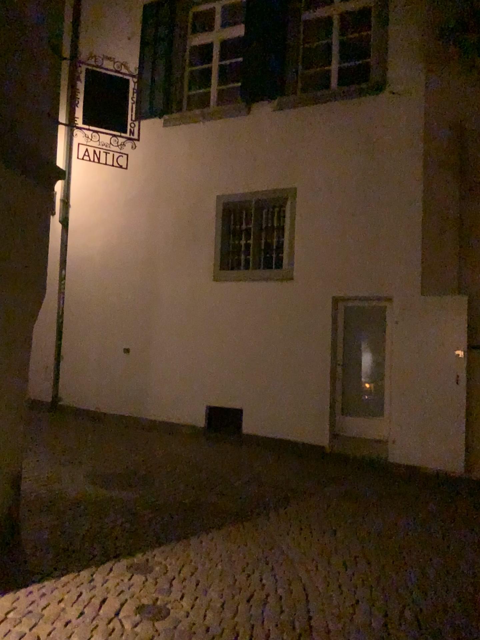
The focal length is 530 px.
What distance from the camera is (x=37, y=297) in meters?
4.26

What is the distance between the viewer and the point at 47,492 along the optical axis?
478cm

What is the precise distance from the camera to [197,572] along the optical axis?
12.3 feet

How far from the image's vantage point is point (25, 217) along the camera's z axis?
4.06 meters

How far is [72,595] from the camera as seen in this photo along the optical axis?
10.8 ft

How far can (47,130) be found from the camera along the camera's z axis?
4.35 m

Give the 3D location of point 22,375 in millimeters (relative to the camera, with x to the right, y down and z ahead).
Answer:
(-1689, 484, 4160)

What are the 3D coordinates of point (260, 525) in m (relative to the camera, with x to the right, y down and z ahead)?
(0.19, 1.88, 4.72)

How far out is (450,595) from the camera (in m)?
3.58

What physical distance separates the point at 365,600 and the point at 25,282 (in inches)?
130

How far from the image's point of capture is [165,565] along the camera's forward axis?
382cm

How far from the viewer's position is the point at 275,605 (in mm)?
3352

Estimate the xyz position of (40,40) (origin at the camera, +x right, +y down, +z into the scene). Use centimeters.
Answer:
(-159, -218, 425)

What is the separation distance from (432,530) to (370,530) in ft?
1.89
